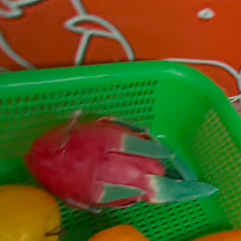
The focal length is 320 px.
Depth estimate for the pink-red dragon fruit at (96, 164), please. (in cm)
approx. 32.5 cm

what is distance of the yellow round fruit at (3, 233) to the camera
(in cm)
approx. 29.7 cm

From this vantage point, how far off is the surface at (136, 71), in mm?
approx. 392 mm

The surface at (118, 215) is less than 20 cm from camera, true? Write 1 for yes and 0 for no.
0

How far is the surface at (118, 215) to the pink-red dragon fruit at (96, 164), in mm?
approx. 83 mm

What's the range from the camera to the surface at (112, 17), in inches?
approx. 16.8 in

